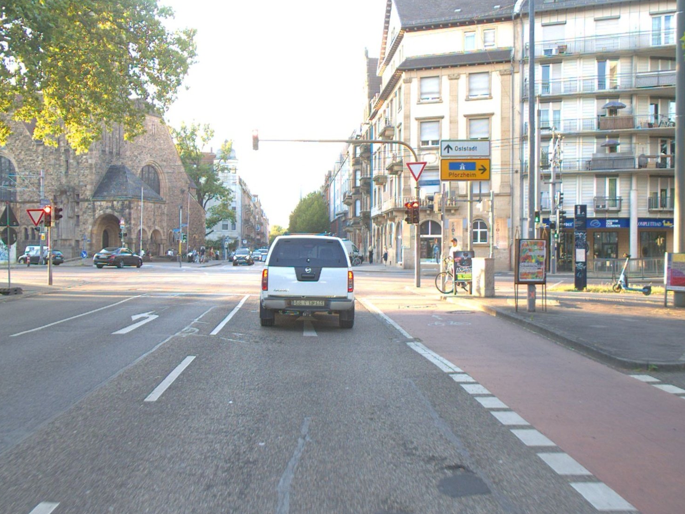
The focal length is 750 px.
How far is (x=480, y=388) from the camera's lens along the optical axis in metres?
8.40

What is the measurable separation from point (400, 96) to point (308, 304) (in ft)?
172

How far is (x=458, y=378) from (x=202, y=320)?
27.0 feet

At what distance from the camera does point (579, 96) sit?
56407 millimetres

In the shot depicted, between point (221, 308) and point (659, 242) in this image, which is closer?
point (221, 308)

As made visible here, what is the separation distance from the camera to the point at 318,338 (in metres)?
13.2

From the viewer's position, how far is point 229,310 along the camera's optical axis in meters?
18.2

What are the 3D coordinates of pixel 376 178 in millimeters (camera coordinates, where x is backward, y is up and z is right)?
(-73464, 7265, 3251)

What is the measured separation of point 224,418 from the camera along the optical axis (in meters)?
6.80

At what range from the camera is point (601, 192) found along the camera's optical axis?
5602 cm

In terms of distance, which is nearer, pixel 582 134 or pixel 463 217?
pixel 582 134

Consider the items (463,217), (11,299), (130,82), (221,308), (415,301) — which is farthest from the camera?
(463,217)

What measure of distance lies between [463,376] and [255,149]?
906 inches

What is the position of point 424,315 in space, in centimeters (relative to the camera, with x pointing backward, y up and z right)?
(-1736, -128, 188)

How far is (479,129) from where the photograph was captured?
193ft

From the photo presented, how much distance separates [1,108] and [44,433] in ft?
102

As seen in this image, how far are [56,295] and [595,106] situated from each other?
43.6 meters

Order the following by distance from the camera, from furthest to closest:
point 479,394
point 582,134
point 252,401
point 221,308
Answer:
point 582,134 > point 221,308 > point 479,394 > point 252,401

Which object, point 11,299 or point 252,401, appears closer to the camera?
point 252,401

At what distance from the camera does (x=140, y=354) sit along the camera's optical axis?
1070cm

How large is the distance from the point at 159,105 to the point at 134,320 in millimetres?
17099

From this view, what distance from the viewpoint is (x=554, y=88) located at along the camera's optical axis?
187 ft

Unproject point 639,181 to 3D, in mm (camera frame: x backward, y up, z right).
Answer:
(-55855, 5328, 21776)
